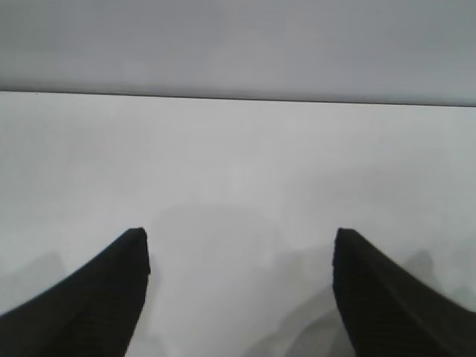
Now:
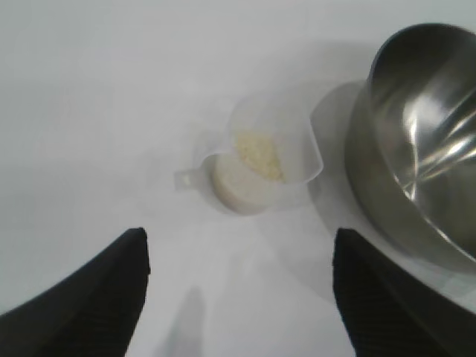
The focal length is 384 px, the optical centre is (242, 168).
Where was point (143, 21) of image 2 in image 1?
[16, 263]
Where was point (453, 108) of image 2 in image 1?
out of view
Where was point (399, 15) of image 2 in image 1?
[365, 165]
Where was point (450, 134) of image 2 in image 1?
out of view
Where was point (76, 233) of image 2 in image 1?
out of view
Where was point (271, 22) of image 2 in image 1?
[219, 213]
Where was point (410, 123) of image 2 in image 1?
out of view
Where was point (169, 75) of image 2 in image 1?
out of view
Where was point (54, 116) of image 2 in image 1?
out of view
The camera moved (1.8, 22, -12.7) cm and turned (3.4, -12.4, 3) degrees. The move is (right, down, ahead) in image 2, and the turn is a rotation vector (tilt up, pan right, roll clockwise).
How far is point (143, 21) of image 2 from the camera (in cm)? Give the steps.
Match in image 1: (16, 263)
Lens distortion: small
With the camera's turn undone = (16, 263) rotated by (-3.4, 12.4, -3) degrees = (119, 286)
Parallax in y = 286 - 21 = 265 px
Pixels from centre = 286 - 168 = 118 px
Depth = (focal length × move down - pixels from centre × move ahead) / parallax = (384 × 22 - 118 × (-12.7)) / 265 = (8448 - (-1498.6)) / 265 = 9946.6 / 265 = 37.5 cm
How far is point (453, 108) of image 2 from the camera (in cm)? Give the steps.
Match in image 1: out of view, so can't triangulate
Depth by eye ≈ 38.0 cm
